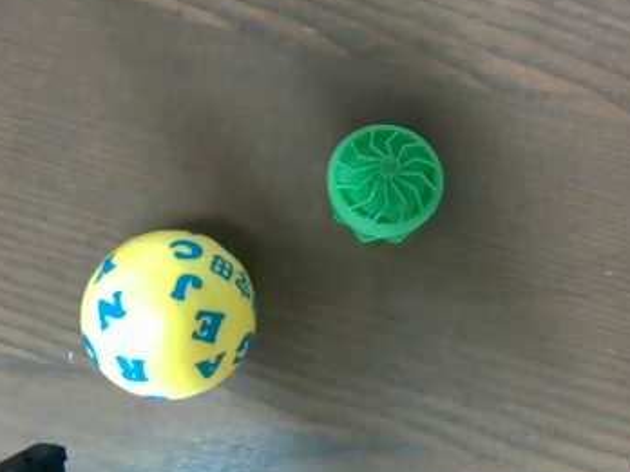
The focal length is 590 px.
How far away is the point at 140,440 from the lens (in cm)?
25.2

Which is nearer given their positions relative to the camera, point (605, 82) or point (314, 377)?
point (314, 377)

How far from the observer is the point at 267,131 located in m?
0.29

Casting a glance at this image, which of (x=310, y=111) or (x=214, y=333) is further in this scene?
(x=310, y=111)

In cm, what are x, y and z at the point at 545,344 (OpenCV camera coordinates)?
(10.9, 5.1, 26.9)

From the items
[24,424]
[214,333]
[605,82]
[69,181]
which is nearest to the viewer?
[214,333]

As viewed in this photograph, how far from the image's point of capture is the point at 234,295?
219 mm

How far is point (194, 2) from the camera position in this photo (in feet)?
1.02

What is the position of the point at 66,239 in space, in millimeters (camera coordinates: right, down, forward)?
(-114, 2, 275)

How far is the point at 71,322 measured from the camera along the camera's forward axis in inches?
10.43

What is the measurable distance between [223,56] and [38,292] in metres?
0.14

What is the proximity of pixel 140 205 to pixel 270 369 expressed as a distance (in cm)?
9.8

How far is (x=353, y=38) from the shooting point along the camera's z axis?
30.8 centimetres

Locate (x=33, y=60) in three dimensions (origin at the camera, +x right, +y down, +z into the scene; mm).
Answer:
(-138, -86, 299)

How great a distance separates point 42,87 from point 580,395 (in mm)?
296

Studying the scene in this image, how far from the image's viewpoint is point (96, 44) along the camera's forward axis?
0.30m

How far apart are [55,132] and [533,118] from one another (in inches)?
9.30

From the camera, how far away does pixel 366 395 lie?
26.0cm

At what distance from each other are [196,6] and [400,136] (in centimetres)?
13.1

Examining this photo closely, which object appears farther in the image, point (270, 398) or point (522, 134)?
point (522, 134)

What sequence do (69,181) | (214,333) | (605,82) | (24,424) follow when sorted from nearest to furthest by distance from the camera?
(214,333), (24,424), (69,181), (605,82)

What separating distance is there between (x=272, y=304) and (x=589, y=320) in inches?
5.93

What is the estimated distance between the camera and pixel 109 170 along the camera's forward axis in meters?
0.28
